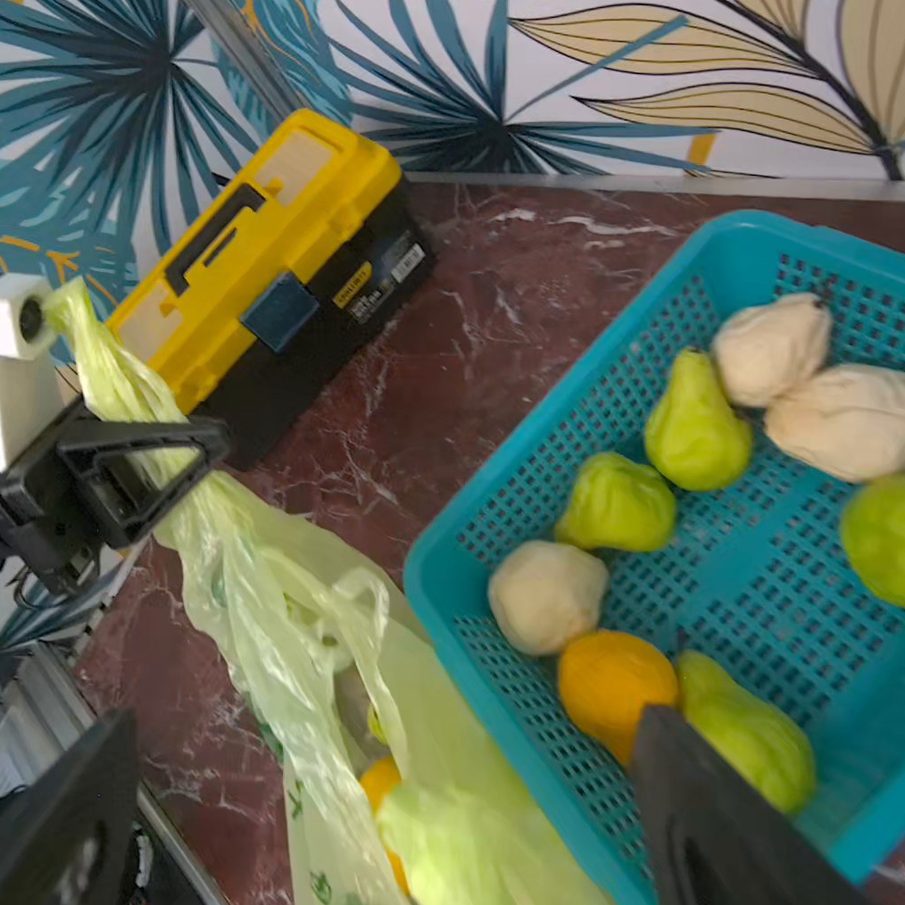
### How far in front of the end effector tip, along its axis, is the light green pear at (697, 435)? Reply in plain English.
The forward offset of the light green pear at (697, 435) from the gripper's fingertips along the approach axis is 11.6 in.

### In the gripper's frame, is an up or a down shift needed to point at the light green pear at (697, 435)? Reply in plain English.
In the tool frame, pointing straight at the light green pear at (697, 435) requires the gripper to move down.

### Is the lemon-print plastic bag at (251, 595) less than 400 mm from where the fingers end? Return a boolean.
true

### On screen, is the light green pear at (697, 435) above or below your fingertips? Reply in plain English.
The light green pear at (697, 435) appears above the fingertips in the photo.

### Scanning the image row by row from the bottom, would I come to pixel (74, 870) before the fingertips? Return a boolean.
True.

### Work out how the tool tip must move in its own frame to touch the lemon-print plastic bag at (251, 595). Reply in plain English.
Using the gripper's own axes, the move from the fingertips to the lemon-print plastic bag at (251, 595) is 2.7 in to the left, 5.4 in down and 6.7 in forward.

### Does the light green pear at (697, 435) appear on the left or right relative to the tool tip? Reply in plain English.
In this image, the light green pear at (697, 435) sits on the gripper's right.

